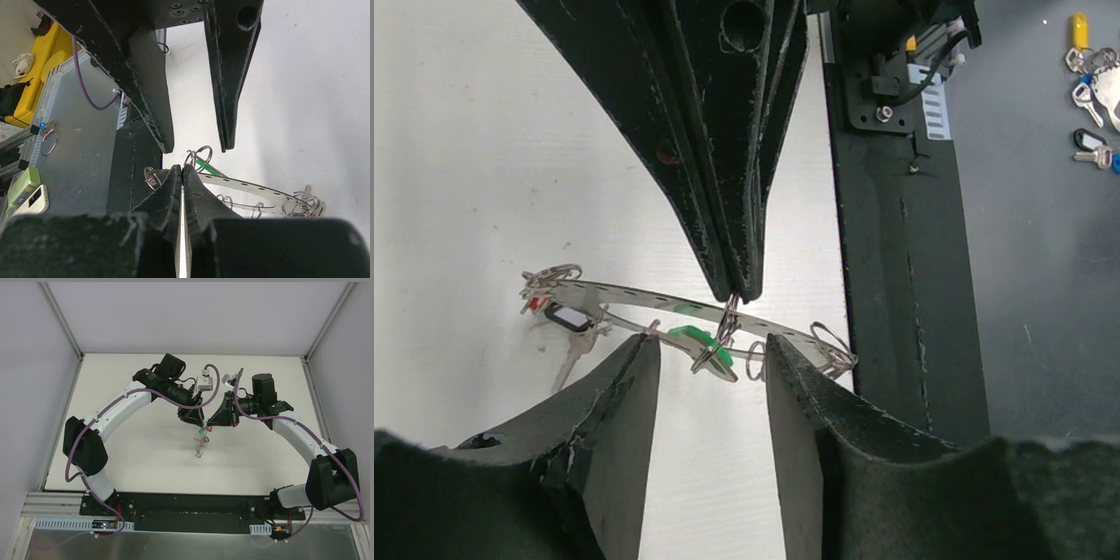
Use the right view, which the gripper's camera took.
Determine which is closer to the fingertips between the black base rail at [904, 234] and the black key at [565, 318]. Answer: It's the black key.
